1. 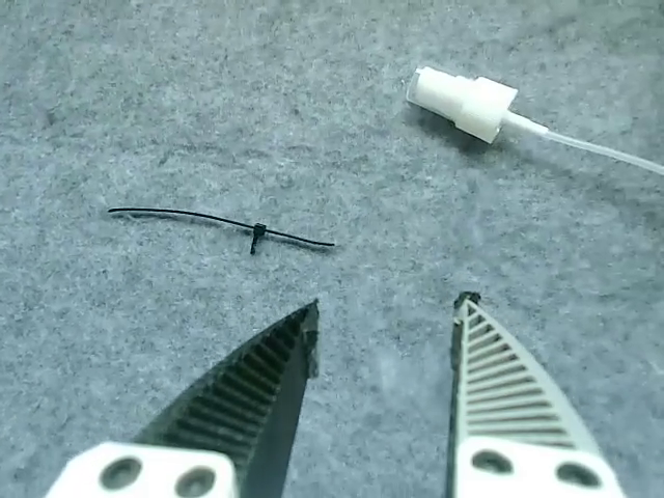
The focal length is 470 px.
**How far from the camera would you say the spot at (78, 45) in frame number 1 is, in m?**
0.246 m

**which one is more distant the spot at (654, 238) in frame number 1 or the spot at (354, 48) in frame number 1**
the spot at (354, 48) in frame number 1

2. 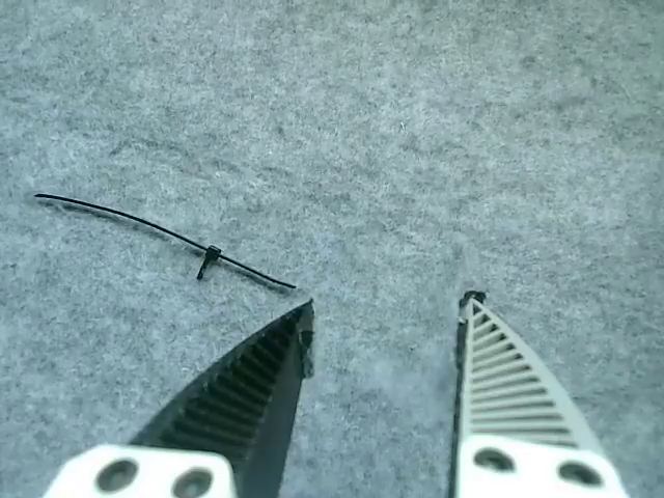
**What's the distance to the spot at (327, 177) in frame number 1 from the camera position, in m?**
0.211 m

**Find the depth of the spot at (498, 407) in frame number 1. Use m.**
0.091 m

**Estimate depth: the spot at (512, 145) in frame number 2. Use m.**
0.193 m

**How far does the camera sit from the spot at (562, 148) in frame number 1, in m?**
0.196 m

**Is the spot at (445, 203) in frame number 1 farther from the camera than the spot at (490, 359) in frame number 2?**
yes

